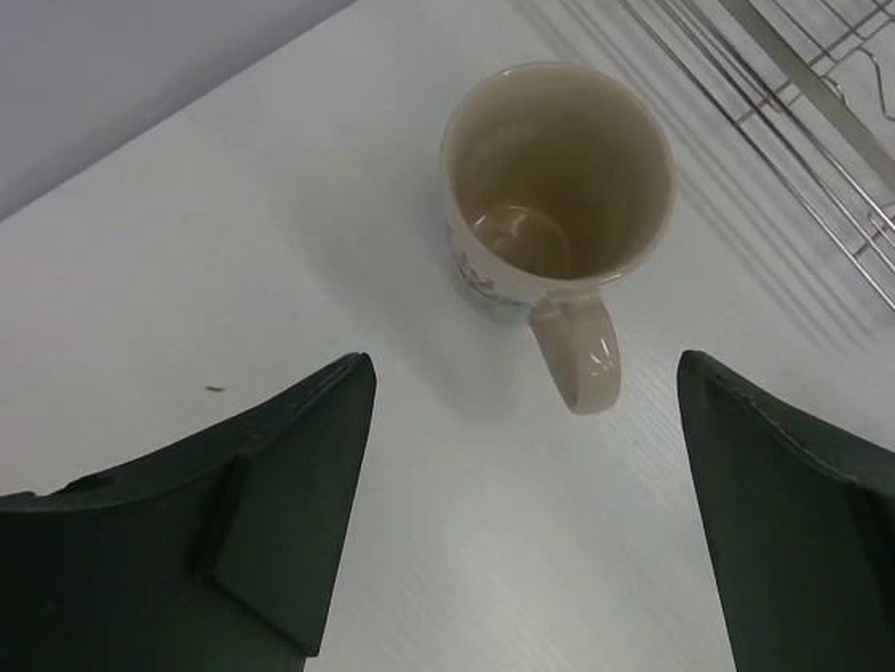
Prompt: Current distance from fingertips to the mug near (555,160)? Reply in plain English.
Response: 6.8 in from the fingertips.

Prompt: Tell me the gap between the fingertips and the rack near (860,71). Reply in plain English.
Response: I estimate 16.0 in.

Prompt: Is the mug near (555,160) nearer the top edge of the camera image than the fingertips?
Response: Yes.

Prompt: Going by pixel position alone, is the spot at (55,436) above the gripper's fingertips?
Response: No.

